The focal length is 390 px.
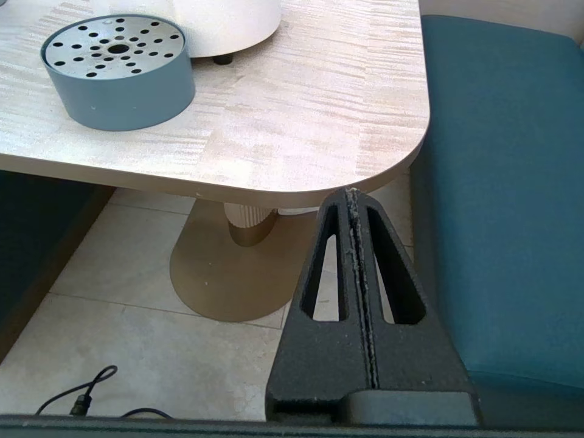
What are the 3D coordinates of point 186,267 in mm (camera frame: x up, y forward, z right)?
(-123, 1012, -266)

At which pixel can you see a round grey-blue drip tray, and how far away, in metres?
(118, 69), 0.350 metres

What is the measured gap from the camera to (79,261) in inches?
41.65

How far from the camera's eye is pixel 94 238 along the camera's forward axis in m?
1.102

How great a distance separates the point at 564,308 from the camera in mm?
526

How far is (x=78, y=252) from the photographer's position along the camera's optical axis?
3.538ft

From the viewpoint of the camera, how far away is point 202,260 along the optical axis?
1.022 metres

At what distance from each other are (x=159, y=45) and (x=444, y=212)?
1.647ft

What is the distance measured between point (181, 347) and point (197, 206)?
419mm

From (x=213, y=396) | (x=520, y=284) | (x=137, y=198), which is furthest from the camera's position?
(x=137, y=198)

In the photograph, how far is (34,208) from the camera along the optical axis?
91.2 centimetres

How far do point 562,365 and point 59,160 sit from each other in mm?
617

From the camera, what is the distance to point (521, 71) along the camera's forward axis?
0.919 metres

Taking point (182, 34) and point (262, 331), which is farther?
point (262, 331)

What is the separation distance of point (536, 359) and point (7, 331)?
1.042m

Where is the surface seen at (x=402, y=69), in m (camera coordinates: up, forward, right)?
(0.190, 0.490, 0.140)

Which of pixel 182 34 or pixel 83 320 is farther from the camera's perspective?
pixel 83 320

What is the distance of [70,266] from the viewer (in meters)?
1.049
